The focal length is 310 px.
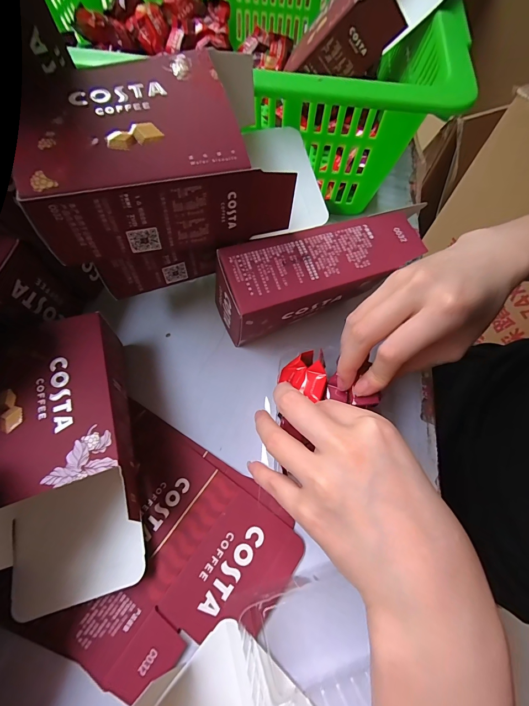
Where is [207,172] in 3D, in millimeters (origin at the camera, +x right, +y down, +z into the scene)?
(-31, -99, 171)

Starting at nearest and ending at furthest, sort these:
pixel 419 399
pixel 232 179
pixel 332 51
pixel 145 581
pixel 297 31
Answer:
1. pixel 232 179
2. pixel 145 581
3. pixel 419 399
4. pixel 332 51
5. pixel 297 31

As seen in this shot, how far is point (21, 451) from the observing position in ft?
0.643

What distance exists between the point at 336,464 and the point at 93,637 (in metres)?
0.204

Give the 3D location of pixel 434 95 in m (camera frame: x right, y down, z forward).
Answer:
(0.120, -0.181, 0.219)

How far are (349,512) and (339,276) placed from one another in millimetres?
146

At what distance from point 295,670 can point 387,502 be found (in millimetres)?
157

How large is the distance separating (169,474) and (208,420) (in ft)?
0.165

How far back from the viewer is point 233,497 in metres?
0.236

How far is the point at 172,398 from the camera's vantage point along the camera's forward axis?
0.898 ft

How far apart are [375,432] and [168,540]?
0.566ft

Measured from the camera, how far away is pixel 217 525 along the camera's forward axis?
9.01 inches

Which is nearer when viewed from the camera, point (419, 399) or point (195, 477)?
point (195, 477)

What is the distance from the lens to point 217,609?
0.210 m

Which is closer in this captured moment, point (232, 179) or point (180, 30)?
point (232, 179)

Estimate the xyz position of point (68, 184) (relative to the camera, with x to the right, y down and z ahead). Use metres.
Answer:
(-0.098, -0.084, 0.156)

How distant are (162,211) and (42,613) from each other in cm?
26.6

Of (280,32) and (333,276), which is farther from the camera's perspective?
(280,32)

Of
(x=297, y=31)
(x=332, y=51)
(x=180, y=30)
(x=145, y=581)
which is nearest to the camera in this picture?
(x=145, y=581)

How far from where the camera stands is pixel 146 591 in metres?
0.213

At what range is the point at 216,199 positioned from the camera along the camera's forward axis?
0.186m

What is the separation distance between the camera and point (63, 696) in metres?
0.209

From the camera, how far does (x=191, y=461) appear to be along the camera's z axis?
9.71 inches
